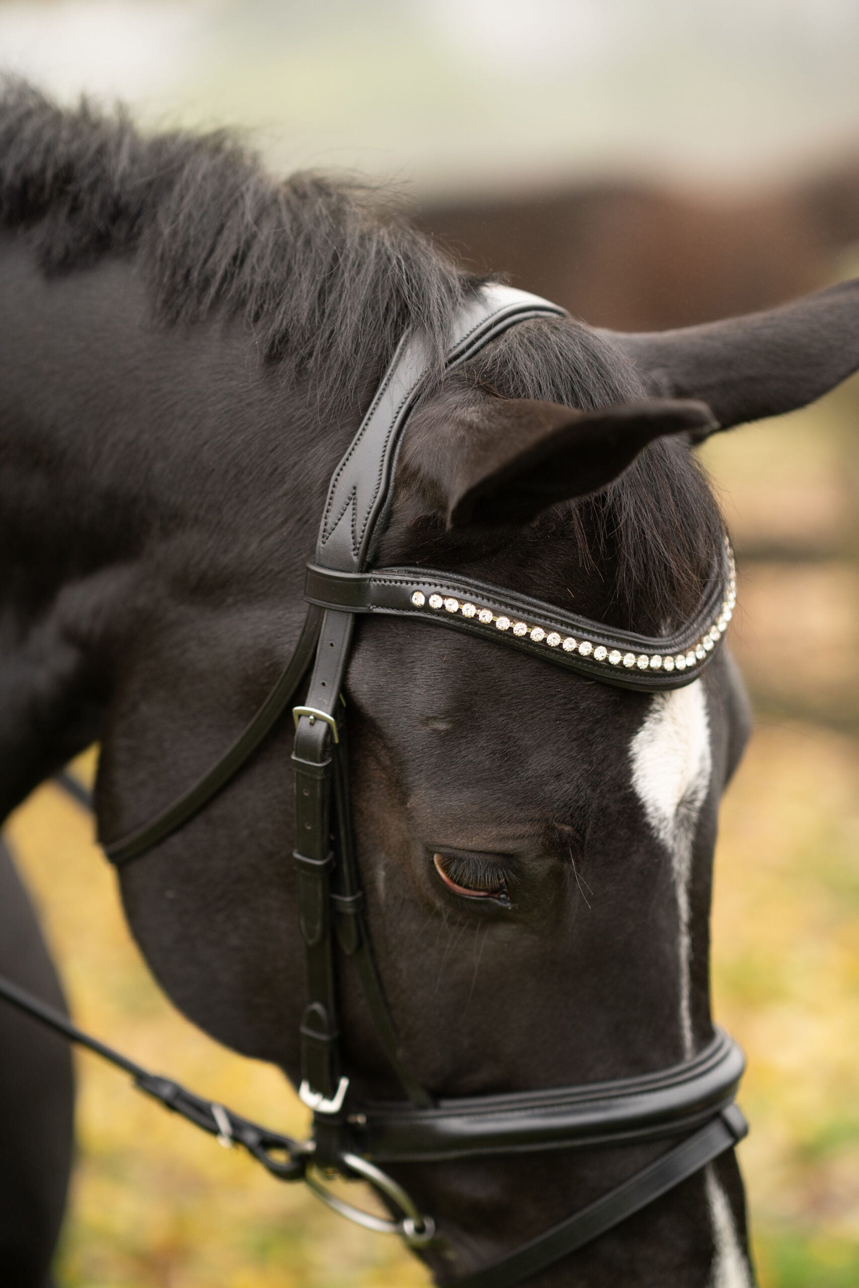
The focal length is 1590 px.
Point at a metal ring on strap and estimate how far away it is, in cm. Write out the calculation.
Position in the image: (390, 1190)
Edges: (307, 1171), (434, 1235)
Apparent span = sqrt((434 - 307)^2 + (1235 - 1171)^2) = 142 px
Actual span ≈ 8.0 cm
Depth = focal length * actual span / apparent span = 1590 * 8.0 / 142 = 89.6 cm
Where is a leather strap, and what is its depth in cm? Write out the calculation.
Position in the image: (319, 856)
Edges: (327, 612), (327, 1160)
Apparent span = 1160 - 612 = 548 px
Actual span ≈ 27.7 cm
Depth = focal length * actual span / apparent span = 1590 * 27.7 / 548 = 80.4 cm
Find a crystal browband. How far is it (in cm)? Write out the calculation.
Position in the image: (537, 621)
Edges: (305, 586), (711, 652)
Apparent span = sqrt((711 - 305)^2 + (652 - 586)^2) = 411 px
Actual span ≈ 19.4 cm
Depth = focal length * actual span / apparent span = 1590 * 19.4 / 411 = 75.1 cm
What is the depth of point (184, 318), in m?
0.83
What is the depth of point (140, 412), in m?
0.83
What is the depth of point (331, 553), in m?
0.77
